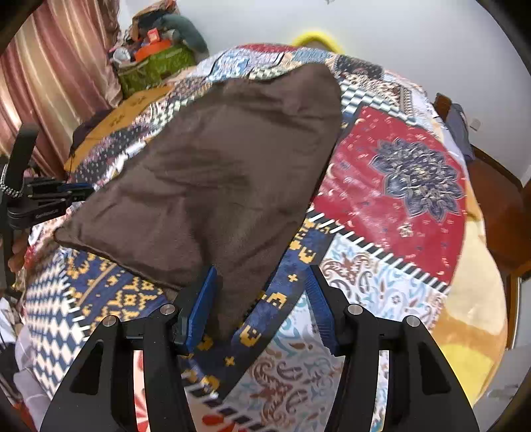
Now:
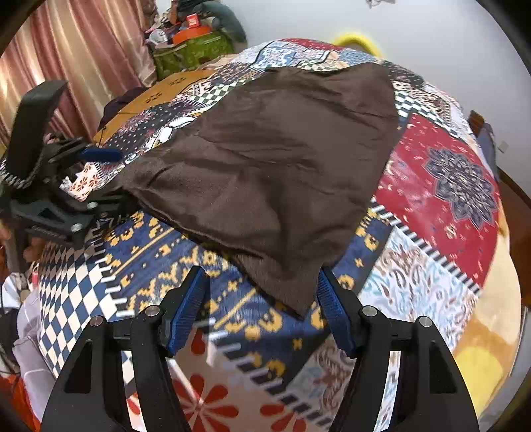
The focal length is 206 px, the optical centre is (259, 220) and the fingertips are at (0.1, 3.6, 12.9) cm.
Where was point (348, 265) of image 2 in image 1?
[281, 282]
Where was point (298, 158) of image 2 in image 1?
[231, 177]
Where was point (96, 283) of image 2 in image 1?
[66, 313]
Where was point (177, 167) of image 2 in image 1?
[120, 203]
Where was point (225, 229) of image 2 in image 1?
[155, 263]
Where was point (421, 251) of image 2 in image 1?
[370, 255]
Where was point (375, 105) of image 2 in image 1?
[315, 107]
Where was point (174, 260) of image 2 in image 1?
[119, 288]
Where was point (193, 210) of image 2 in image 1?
[129, 246]
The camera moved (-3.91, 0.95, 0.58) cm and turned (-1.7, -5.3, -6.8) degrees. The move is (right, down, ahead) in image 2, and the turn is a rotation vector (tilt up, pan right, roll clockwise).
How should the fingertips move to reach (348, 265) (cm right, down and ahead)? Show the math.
Same point in image 1: (281, 282)
Lens distortion: too large to triangulate
Depth by eye ≈ 12.8 cm
Right of the camera ≈ 6.1 cm
Down from the camera ≈ 3.0 cm
Offset = (right, down, depth) - fingertips = (6.1, 3.0, 12.8) - (0.1, 3.6, 12.9) = (6.0, -0.6, -0.1) cm
Is that point where the fingertips would close? no
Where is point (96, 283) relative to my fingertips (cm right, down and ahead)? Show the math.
Same point in image 1: (66, 313)
Lens distortion: too large to triangulate
Depth by eye ≈ 11.0 cm
Right of the camera ≈ -12.0 cm
Down from the camera ≈ 4.6 cm
Offset = (right, down, depth) - fingertips = (-12.0, 4.6, 11.0) - (0.1, 3.6, 12.9) = (-12.1, 1.0, -1.9) cm
Is that point where the fingertips would close? no
